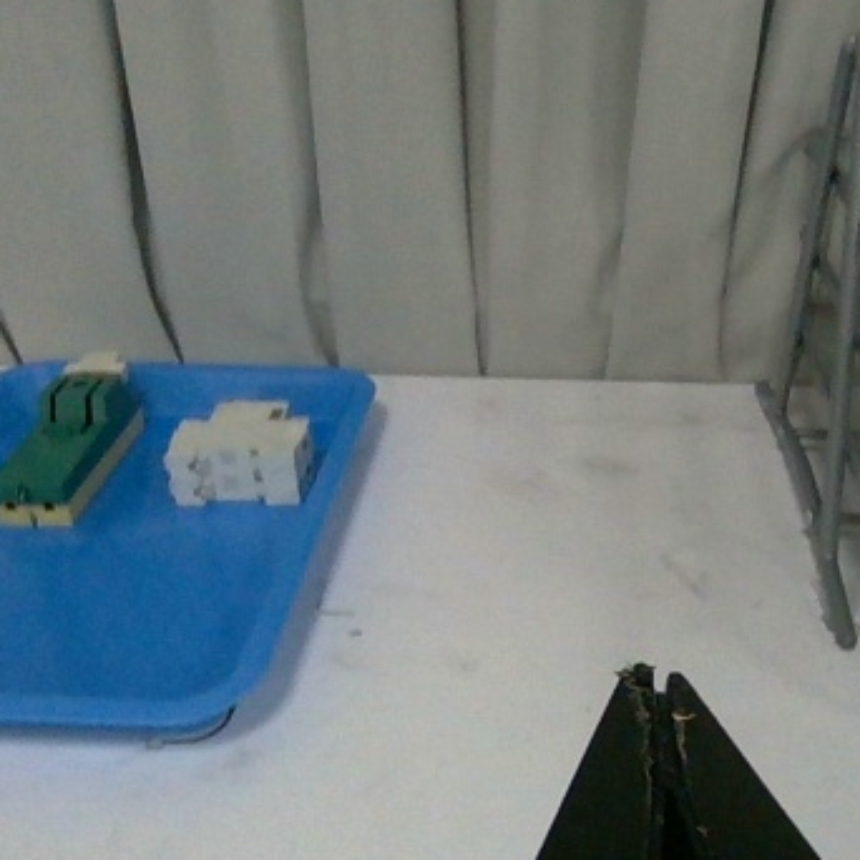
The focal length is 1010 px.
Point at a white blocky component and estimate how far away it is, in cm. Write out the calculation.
Location: (250, 451)
Endpoints: (169, 452), (313, 452)
Span in pixels = 313 - 169 = 144 px
Real span ~ 7.9 cm
Distance from the camera = focal length * real span / span in pixels = 1010 * 7.9 / 144 = 55.4 cm
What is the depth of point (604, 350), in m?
0.72
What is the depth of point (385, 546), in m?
0.56
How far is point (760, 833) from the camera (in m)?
0.07
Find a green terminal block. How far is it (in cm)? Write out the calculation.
Location: (91, 418)
Endpoints: (11, 525), (122, 369)
Span in pixels = sqrt((122 - 11)**2 + (525 - 369)**2) = 191 px
Real span ~ 11.7 cm
Distance from the camera = focal length * real span / span in pixels = 1010 * 11.7 / 191 = 61.9 cm
